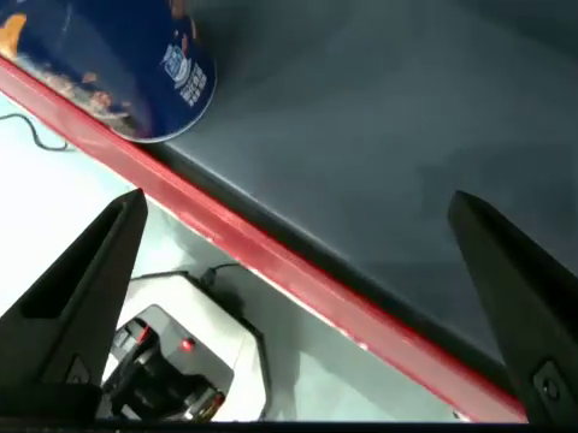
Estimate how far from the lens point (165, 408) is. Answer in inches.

36.8 inches

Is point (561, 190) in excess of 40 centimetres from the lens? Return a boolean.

false

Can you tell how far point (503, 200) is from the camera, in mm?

176 millimetres

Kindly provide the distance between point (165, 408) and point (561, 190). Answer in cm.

99.1 centimetres

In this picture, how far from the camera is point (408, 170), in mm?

181 millimetres

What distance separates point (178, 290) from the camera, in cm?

95.0 centimetres

